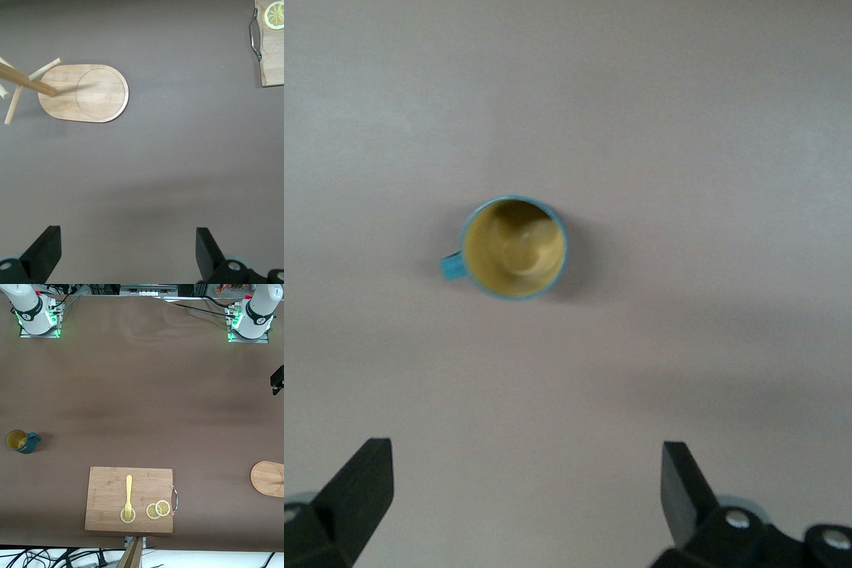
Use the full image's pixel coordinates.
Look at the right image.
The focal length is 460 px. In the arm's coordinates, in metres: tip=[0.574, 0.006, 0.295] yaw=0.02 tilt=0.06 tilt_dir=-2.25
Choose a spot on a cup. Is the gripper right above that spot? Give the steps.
Cup: pixel (514, 247)
Going straight down, the gripper lands at: (559, 296)
Offset right in the picture ~ -0.043 m
Offset up in the picture ~ 0.049 m
Picture right, in the arm's axes = (cos(yaw), sin(yaw)) = (cos(0.02), sin(0.02)) = (1.000, 0.020)
Picture up, in the arm's axes = (-sin(yaw), cos(yaw)) = (-0.020, 1.000)
Move = offset right * picture right + offset up * picture up = -0.043 * (1.000, 0.020) + 0.049 * (-0.020, 1.000) = (-0.044, 0.048) m
Target = tip + move = (0.574, 0.006) + (-0.044, 0.048) = (0.530, 0.054) m
Distance to move = sqrt((-0.044)**2 + 0.048**2) = 0.065 m
Lined up (within 0.02 m)? 0.065 >= 0.02, so no
